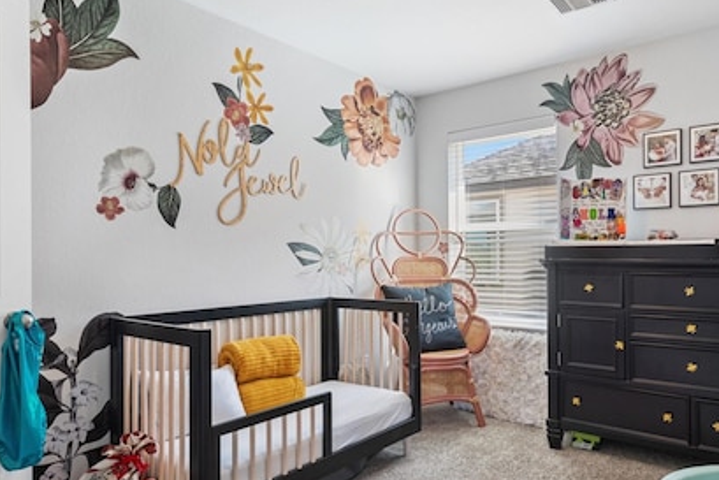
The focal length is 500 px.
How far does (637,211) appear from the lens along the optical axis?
120 inches

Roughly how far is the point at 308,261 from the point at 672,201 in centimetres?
233

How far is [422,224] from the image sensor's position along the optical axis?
168 inches

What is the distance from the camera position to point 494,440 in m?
3.05

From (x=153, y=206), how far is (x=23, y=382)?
1055 mm

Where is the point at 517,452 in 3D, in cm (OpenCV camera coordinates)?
(93, 125, 284)

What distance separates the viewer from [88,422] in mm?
2347

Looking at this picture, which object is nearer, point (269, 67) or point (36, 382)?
point (36, 382)

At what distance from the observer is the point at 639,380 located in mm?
2560

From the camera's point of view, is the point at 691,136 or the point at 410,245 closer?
the point at 691,136

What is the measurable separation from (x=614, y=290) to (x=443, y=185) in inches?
70.4

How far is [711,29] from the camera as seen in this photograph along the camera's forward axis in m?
2.82

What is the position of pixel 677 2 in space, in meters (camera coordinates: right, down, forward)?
(1.70, -1.26, 2.55)

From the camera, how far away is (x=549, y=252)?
293 cm

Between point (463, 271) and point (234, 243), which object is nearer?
point (234, 243)

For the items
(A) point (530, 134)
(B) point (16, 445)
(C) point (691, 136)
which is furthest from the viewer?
(A) point (530, 134)

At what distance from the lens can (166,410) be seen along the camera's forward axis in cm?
216

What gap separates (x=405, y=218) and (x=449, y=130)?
0.80 metres

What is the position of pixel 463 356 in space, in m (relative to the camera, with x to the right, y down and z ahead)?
(0.70, 0.78, 3.30)

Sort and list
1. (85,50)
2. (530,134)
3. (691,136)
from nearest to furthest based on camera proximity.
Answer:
1. (85,50)
2. (691,136)
3. (530,134)

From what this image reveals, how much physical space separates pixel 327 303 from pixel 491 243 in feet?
4.59

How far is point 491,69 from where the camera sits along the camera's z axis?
3.61 metres

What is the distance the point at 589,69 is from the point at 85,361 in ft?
11.1
